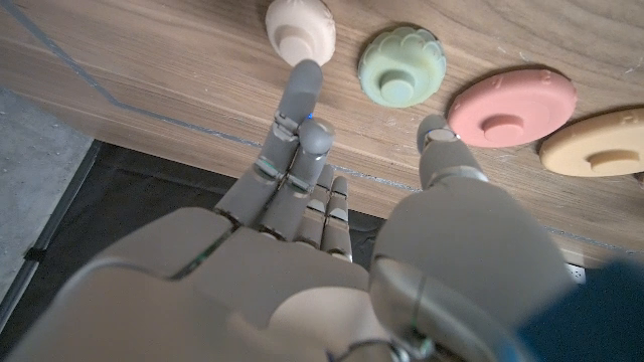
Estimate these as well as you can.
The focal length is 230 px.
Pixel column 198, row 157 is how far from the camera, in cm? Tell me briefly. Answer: From where the picture was taken, pixel column 198, row 157 is about 50.8 cm away.
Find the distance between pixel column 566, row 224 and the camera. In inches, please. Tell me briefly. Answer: Looking through the camera, pixel column 566, row 224 is about 16.1 in away.
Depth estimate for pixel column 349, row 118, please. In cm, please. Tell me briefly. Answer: Relative to the camera, pixel column 349, row 118 sits at a depth of 25.8 cm.
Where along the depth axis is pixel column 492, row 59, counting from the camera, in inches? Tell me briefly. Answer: Pixel column 492, row 59 lies at roughly 6.3 in from the camera.
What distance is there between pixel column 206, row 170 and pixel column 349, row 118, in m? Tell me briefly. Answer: Going straight from pixel column 206, row 170 to pixel column 349, row 118 covers 0.479 m.
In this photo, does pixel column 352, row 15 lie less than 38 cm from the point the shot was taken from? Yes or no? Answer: yes
